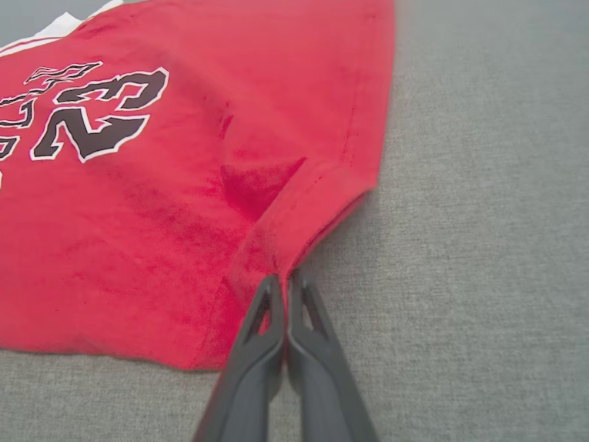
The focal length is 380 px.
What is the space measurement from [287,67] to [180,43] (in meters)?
0.093

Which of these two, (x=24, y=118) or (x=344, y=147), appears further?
(x=24, y=118)

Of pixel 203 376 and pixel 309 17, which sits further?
pixel 309 17

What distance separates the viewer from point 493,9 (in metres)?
0.238

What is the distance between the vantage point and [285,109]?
20.2cm

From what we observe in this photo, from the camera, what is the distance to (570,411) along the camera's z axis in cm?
11.0

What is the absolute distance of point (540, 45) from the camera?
8.11 inches

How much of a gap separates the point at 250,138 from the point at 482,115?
0.350ft

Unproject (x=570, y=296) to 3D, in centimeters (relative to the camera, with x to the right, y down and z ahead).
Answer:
(9.2, 2.5, 12.7)

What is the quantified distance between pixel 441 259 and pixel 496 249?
20 millimetres

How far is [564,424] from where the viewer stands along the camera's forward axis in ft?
0.355

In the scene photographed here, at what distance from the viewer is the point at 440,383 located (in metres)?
0.120

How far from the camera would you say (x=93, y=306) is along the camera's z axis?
0.156m

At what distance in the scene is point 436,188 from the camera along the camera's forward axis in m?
0.160

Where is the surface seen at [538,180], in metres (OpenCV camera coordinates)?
(0.097, -0.016, 0.155)

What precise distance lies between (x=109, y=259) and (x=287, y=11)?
213 mm

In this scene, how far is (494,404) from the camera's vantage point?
0.114m

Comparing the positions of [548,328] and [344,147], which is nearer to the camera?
[548,328]

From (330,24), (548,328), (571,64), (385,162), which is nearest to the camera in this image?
(548,328)

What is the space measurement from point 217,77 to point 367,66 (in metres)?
0.085

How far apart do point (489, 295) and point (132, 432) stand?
136 millimetres

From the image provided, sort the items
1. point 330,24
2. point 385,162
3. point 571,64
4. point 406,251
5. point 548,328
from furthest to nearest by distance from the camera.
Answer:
point 330,24, point 571,64, point 385,162, point 406,251, point 548,328

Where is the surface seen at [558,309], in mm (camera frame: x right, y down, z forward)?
(88, 29, 126)
